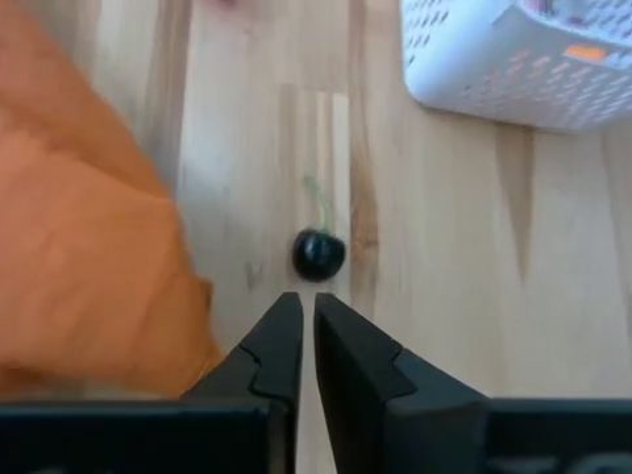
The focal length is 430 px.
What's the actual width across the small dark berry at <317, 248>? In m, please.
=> That'd be about 0.024 metres.
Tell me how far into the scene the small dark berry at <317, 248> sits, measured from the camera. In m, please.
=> Around 0.196 metres.
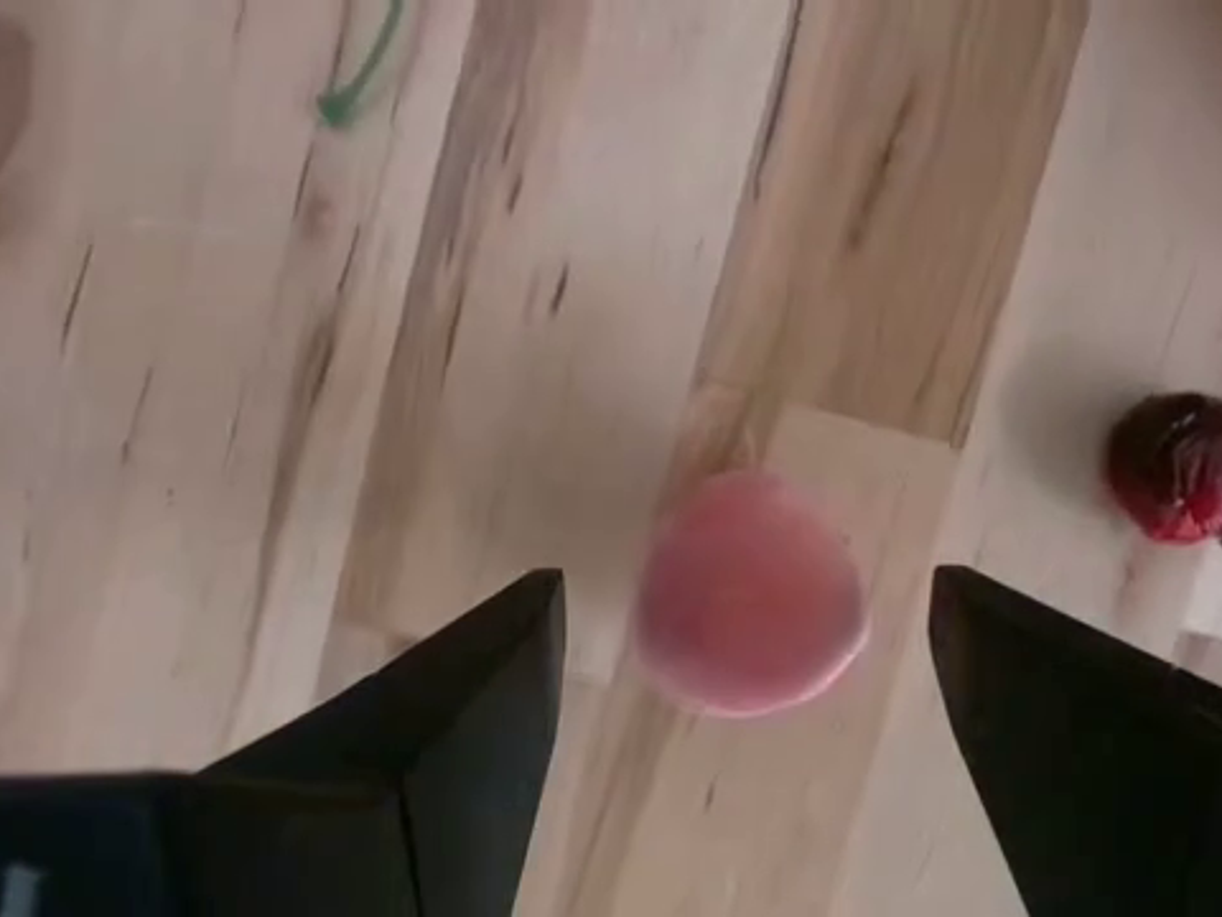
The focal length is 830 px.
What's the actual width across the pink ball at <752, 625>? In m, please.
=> That'd be about 0.034 metres.
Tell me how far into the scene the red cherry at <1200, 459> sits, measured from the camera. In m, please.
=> Around 0.118 metres.
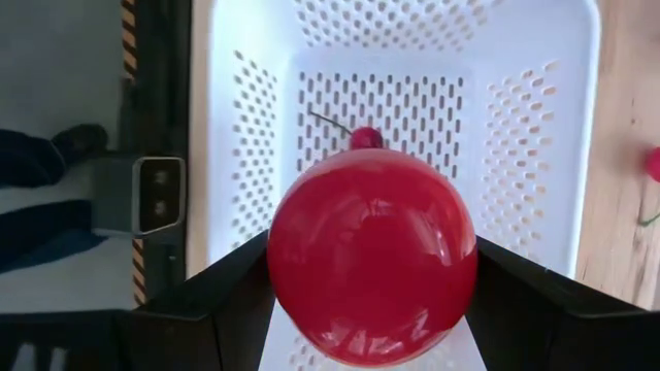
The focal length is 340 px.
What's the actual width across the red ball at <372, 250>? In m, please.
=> That'd be about 0.051 metres.
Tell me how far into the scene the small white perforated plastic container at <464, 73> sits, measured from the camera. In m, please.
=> Around 0.208 metres.
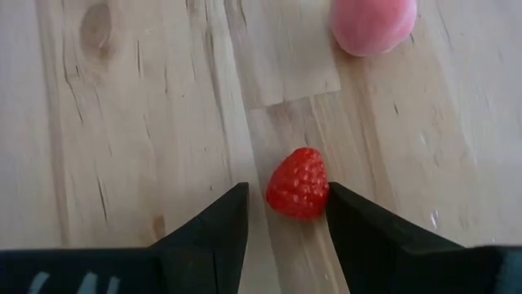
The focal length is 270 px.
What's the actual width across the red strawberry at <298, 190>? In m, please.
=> That'd be about 0.022 metres.
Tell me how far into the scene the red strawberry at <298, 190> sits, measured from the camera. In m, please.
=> Around 0.095 metres.
